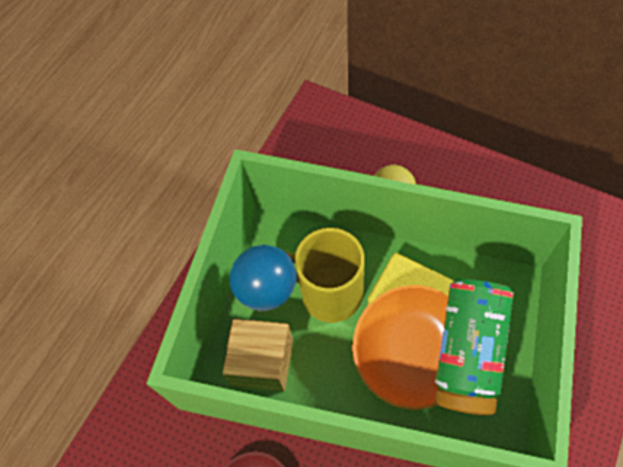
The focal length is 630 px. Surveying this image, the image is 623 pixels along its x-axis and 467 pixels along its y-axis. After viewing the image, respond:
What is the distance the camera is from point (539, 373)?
0.653 metres

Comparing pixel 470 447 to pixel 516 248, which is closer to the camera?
pixel 470 447

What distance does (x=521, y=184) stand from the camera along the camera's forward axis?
795mm

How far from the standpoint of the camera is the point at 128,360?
727 mm

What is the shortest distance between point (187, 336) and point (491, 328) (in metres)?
0.297

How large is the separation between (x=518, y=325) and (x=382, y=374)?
17.4cm

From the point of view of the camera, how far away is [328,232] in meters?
0.668

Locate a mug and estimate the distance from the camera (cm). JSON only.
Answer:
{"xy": [329, 268], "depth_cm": 75.2}

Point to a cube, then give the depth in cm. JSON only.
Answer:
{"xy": [258, 355], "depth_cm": 65.7}

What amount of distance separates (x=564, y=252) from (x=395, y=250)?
0.665 ft

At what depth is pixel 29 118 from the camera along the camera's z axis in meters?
2.000

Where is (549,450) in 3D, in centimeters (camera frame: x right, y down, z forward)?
(21.7, 19.8, 56.1)

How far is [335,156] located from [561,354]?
0.389 metres

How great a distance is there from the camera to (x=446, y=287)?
70.1cm

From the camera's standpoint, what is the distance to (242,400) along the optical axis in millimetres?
579

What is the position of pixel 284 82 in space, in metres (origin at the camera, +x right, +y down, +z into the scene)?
(-0.082, -0.484, 2.013)

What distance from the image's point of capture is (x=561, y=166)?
1031 mm
